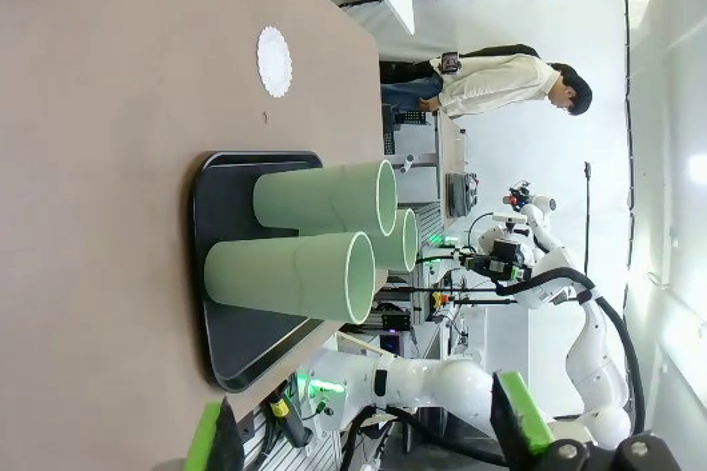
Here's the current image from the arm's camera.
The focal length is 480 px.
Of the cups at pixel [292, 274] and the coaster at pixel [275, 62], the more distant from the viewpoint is the coaster.
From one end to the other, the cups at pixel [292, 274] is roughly 17.2 cm.
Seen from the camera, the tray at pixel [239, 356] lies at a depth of 53.9 cm.
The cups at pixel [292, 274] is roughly 7.0 cm across.
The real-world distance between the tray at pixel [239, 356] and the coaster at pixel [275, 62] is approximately 39.2 cm.
